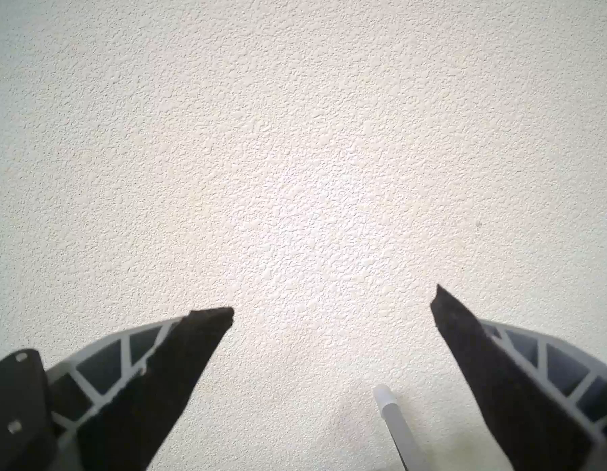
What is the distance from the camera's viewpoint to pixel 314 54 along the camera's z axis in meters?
0.266

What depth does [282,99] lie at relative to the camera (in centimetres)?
27.1

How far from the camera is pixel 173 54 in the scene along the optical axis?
26.2 centimetres

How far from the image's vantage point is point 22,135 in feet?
0.872

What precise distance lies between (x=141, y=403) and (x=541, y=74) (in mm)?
388

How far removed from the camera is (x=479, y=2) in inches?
10.31

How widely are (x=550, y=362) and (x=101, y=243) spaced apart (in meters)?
0.319

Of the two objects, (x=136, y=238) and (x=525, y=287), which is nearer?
(x=136, y=238)

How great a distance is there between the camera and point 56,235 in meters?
0.280

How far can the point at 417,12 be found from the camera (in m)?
0.263

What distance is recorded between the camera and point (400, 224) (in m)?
0.290

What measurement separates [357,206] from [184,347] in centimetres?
22.2

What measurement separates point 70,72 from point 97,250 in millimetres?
157

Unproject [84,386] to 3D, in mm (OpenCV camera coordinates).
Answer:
(-46, 31, 64)

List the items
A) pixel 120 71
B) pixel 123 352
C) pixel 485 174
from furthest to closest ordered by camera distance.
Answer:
pixel 485 174 → pixel 120 71 → pixel 123 352

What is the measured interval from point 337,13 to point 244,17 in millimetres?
79

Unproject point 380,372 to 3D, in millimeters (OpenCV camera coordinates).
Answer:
(73, 134, 311)

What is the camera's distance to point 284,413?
0.313 metres

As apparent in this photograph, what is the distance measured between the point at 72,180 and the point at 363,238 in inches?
10.20

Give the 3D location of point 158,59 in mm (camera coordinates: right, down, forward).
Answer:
(-123, -146, 262)

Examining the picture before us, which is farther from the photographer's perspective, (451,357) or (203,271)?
(451,357)

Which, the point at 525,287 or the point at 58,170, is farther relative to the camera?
the point at 525,287

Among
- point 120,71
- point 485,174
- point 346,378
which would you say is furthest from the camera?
point 346,378
